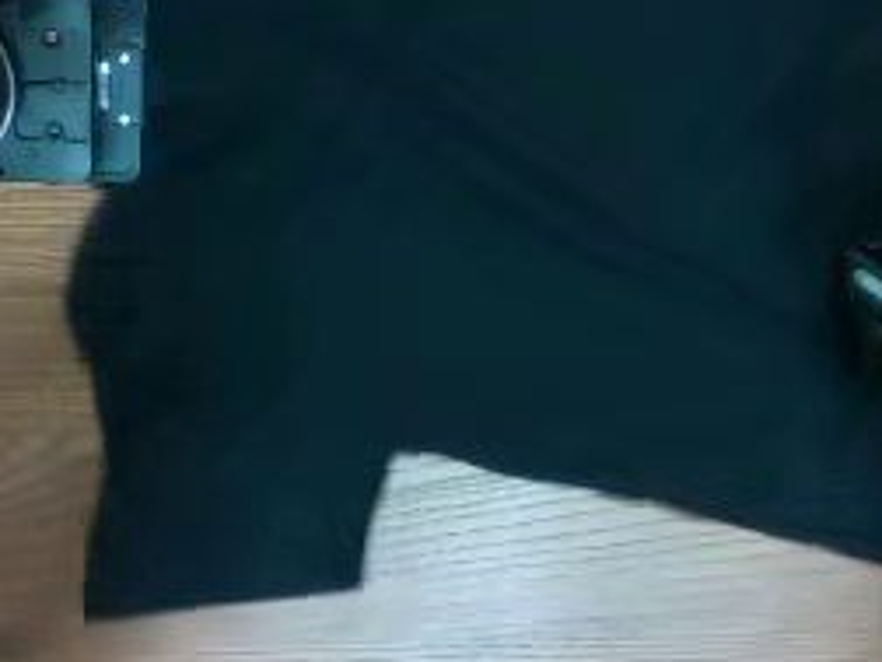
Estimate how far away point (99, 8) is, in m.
0.547
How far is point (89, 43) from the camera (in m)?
0.522
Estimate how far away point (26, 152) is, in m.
0.526
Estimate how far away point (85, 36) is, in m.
0.522
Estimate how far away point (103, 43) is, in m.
0.549
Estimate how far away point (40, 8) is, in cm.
52.0
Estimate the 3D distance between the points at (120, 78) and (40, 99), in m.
0.032
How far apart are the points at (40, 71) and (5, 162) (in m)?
0.032
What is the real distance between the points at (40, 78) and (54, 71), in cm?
0.5
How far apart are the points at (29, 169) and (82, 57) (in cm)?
4.1
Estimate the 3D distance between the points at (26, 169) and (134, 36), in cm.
6.0
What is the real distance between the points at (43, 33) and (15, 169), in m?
0.046
